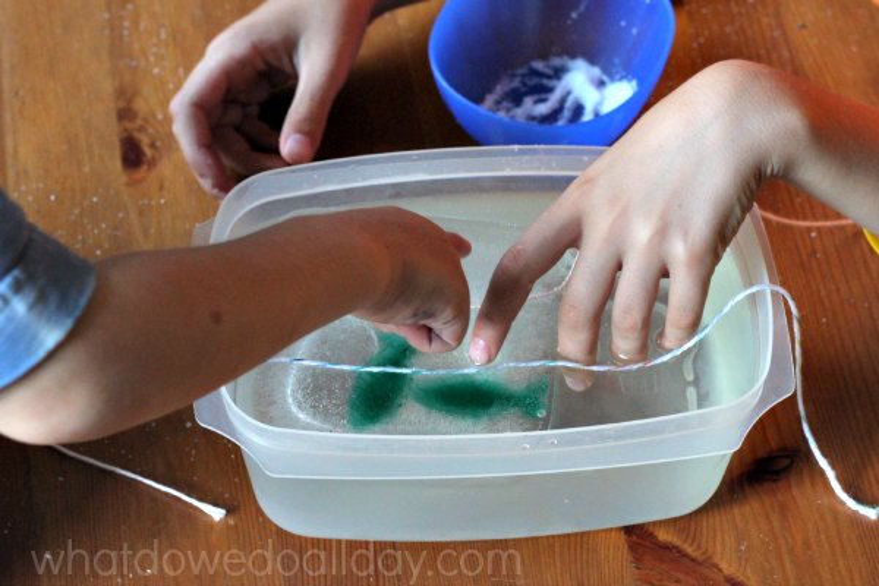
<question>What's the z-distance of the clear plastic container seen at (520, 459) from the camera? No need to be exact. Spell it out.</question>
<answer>Four hundred ninety-six millimetres.</answer>
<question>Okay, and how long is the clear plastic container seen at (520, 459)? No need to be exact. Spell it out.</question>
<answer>Two hundred thirty millimetres.</answer>
